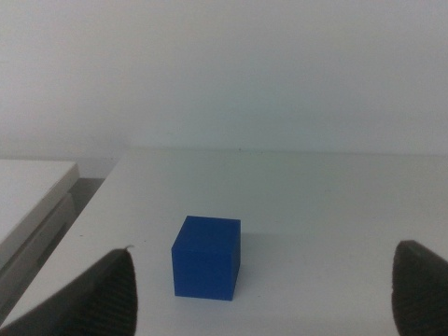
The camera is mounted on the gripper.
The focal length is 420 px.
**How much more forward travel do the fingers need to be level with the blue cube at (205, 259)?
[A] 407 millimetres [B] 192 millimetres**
B

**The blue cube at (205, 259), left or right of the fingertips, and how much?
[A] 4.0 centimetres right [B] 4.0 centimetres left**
B

